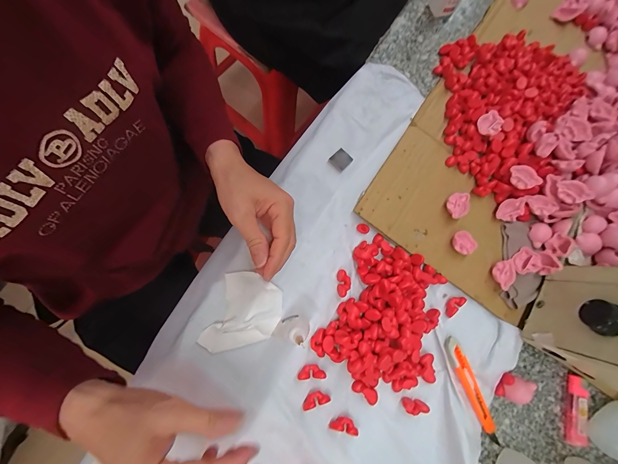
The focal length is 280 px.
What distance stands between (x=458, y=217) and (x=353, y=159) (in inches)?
5.92

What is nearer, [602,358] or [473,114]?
[602,358]

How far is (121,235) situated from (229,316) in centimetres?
18.8

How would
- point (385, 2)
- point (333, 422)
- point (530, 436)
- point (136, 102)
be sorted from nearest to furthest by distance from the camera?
1. point (136, 102)
2. point (333, 422)
3. point (530, 436)
4. point (385, 2)

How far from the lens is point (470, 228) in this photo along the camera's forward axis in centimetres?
36.5

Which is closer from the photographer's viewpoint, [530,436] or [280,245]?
[280,245]

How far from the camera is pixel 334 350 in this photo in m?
0.316

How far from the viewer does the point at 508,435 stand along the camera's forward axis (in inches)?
13.44

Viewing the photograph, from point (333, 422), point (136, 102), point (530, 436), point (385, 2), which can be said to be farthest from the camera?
point (385, 2)

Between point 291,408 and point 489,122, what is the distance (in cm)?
42.3

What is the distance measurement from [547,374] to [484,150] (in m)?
0.300

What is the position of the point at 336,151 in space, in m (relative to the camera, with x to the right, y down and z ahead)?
(0.035, -0.103, 0.359)

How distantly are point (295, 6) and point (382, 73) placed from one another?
0.726 feet

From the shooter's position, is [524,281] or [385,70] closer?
[524,281]

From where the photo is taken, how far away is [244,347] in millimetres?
322

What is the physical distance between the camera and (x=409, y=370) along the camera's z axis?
1.045ft

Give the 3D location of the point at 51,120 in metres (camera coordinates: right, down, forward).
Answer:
(-0.181, -0.078, 0.197)

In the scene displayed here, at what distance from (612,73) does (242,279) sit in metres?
0.618

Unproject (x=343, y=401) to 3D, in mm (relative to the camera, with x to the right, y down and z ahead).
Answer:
(40, 194, 321)

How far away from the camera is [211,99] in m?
0.342

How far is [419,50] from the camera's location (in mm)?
411

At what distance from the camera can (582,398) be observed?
351mm

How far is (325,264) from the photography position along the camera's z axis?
340 millimetres
